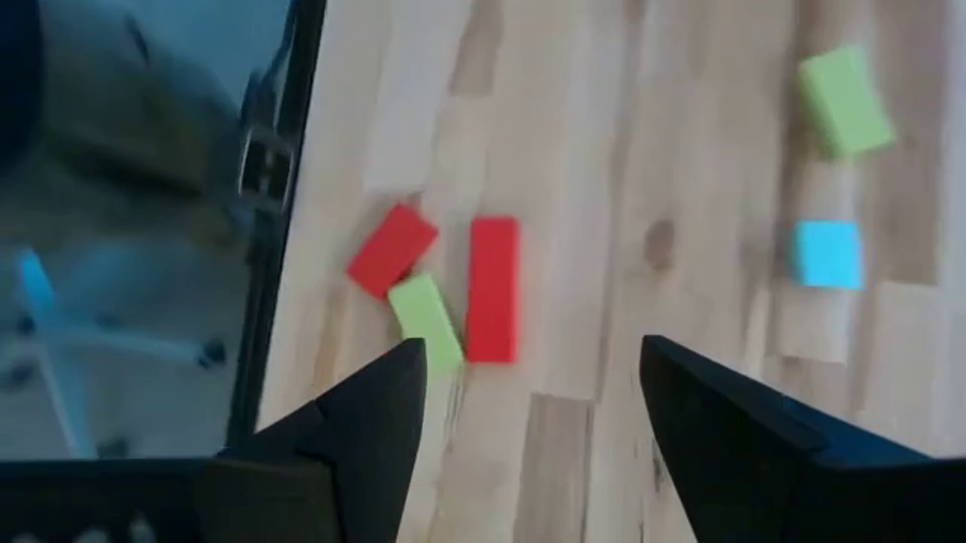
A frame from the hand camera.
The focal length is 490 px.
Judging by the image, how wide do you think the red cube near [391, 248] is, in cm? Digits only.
3.6

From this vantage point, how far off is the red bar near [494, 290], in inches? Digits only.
12.1

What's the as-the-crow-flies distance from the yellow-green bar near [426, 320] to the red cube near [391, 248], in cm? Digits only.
5.3

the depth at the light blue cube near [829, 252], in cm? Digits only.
27.1

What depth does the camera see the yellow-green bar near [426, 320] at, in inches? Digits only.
12.4

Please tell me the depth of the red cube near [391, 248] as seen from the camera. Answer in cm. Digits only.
32.2

